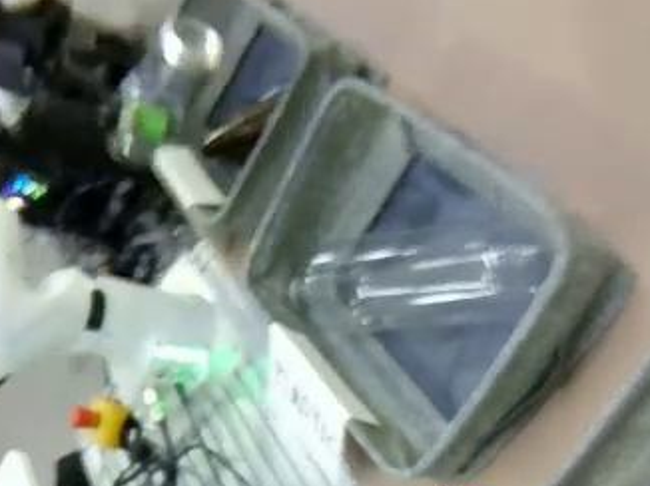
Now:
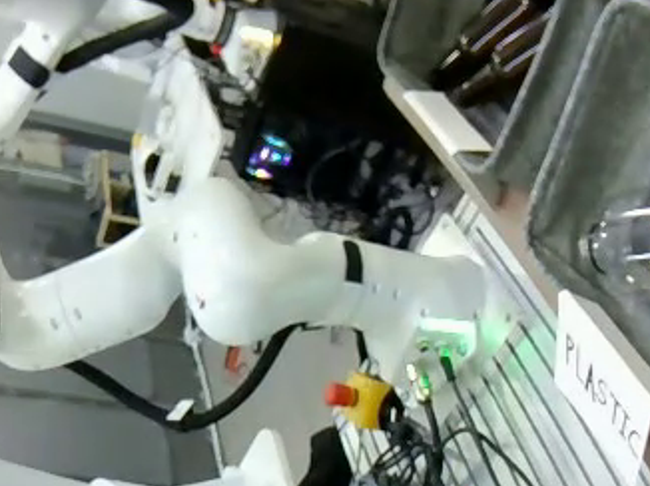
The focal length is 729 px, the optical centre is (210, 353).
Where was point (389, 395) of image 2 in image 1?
[129, 417]
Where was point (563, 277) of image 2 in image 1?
[275, 313]
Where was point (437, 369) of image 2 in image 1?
[172, 393]
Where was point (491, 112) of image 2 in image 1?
[229, 165]
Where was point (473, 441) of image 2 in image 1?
[204, 456]
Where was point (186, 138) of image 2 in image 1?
out of view
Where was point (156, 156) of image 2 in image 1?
out of view
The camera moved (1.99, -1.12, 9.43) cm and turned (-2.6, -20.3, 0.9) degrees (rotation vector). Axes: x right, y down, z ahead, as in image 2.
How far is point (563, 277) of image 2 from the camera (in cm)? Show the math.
In image 1: (275, 313)
Lens distortion: too large to triangulate
Depth by eye ~ 50.7 cm
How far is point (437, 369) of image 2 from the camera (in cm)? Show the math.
In image 1: (172, 393)
Lens distortion: too large to triangulate
Depth by eye ~ 94.4 cm
